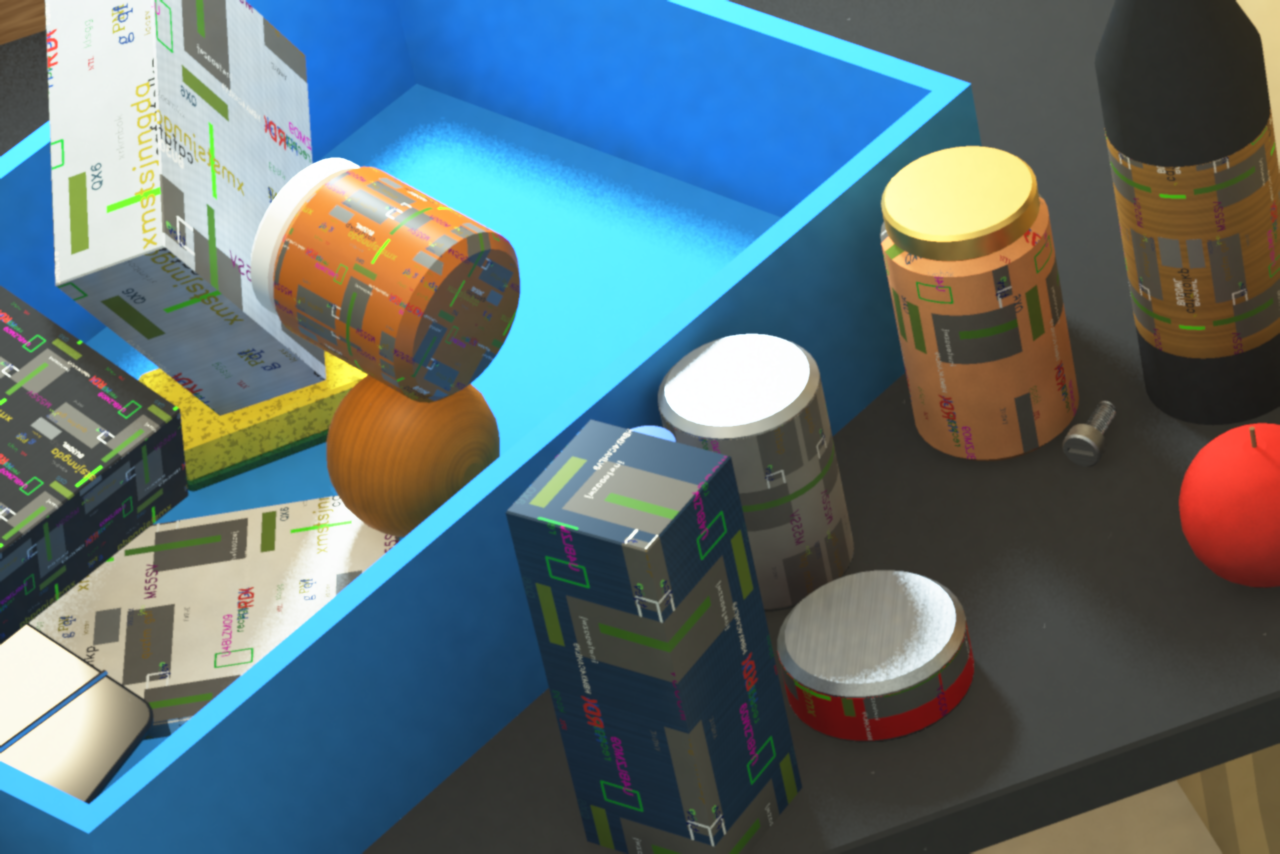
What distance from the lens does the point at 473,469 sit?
2619mm

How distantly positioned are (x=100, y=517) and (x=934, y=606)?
0.383 meters

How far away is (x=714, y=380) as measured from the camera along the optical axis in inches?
100.00

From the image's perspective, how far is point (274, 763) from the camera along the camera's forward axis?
7.984ft

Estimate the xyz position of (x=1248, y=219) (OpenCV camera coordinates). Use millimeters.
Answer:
(277, -94, 2561)

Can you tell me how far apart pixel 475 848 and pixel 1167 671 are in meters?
0.317

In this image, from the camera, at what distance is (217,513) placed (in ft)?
8.876

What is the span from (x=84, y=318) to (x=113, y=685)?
12.41 inches

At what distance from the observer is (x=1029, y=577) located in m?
2.565

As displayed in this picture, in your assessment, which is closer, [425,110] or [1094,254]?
[1094,254]

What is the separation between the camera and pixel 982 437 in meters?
2.620

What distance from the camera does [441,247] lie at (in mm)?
2556

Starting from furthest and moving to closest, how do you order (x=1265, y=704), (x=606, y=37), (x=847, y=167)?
(x=606, y=37)
(x=847, y=167)
(x=1265, y=704)

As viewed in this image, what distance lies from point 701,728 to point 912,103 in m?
0.420

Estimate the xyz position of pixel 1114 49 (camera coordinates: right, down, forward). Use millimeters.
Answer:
(213, -170, 2526)

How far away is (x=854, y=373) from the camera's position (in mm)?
2670

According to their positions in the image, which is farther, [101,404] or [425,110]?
[425,110]
